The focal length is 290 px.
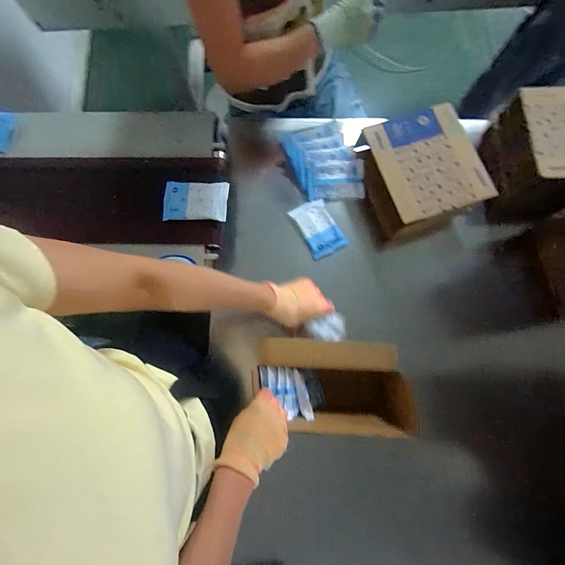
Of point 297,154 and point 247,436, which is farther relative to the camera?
point 297,154

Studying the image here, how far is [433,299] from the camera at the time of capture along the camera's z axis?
0.75 metres

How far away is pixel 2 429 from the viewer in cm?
15.0

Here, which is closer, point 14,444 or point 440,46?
point 14,444

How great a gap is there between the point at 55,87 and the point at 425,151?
1.33 m

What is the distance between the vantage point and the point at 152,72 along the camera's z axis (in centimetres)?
103.2

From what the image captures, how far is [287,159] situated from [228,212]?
0.24m

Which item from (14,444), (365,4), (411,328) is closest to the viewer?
(14,444)

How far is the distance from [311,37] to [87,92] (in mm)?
983

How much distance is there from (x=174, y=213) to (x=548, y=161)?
739 millimetres

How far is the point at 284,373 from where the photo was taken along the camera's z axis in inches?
20.04

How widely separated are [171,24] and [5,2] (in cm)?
50.3

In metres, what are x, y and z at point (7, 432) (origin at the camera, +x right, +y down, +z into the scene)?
(-0.143, 0.078, 0.151)

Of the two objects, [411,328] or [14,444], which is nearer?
[14,444]

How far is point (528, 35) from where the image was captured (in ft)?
3.15

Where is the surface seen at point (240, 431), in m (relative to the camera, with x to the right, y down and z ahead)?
(-0.058, 0.207, 0.405)

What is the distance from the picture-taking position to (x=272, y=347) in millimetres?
503

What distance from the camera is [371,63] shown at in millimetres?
1459

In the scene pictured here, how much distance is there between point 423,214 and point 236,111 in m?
0.58

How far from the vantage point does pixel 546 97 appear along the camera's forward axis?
576 mm

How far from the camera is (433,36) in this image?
1249 mm

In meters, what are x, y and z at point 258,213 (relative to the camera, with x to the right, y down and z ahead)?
(-0.060, -0.173, 0.732)

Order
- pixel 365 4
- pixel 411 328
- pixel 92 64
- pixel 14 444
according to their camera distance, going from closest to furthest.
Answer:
pixel 14 444
pixel 365 4
pixel 411 328
pixel 92 64
